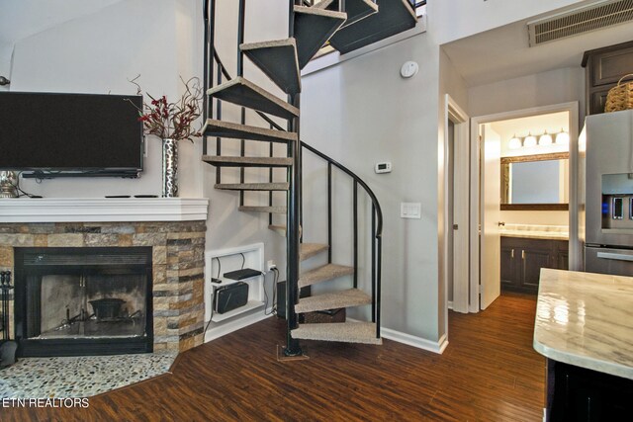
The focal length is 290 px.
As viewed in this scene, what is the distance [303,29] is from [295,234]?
1435 millimetres

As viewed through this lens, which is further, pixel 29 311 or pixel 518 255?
pixel 518 255

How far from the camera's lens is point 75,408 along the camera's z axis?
171 centimetres

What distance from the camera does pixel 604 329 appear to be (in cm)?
71

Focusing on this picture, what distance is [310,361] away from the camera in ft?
7.31

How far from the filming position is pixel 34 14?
7.63 feet

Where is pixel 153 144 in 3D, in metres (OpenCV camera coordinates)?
(-1.33, -0.54, 2.40)

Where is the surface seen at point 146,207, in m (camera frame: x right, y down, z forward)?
(-1.28, -0.03, 2.22)

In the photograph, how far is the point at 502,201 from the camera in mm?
4441

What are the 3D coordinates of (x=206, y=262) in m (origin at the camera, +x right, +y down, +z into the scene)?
(-0.95, 0.44, 2.54)

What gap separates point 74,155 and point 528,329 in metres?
4.18

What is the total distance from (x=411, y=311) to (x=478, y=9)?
243cm

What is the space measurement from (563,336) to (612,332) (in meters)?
0.14

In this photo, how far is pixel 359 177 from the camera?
283 centimetres

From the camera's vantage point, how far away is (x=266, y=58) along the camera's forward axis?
77.5 inches

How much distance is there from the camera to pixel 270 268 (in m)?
3.12

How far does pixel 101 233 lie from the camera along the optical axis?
2281 millimetres

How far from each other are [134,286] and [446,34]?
330 centimetres

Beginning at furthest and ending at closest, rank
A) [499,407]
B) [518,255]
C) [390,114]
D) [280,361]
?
1. [518,255]
2. [390,114]
3. [280,361]
4. [499,407]

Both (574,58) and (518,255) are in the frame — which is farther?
(518,255)

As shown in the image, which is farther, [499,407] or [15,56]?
[15,56]

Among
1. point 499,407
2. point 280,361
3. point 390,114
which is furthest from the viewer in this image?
point 390,114

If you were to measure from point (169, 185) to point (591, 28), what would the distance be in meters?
3.36
